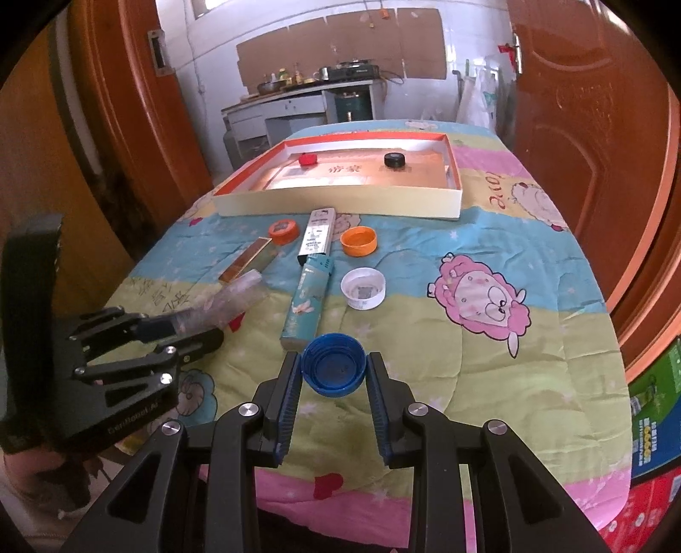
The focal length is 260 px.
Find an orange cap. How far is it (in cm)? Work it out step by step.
Location: (358, 240)
Endpoints: (342, 245), (376, 237)
Size in pixels = √((376 - 342)² + (245 - 237)²) = 35 px
Actual size ≈ 3.0 cm
Distance from the camera = focal length · actual size / size in pixels = 260 · 3.0 / 35 = 22.3 cm
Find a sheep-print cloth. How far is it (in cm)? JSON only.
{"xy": [493, 321], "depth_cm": 15.3}
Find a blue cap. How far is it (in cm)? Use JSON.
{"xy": [334, 360], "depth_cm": 12.2}
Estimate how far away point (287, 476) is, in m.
0.11
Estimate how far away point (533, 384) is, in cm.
11.7
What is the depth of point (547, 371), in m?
0.12
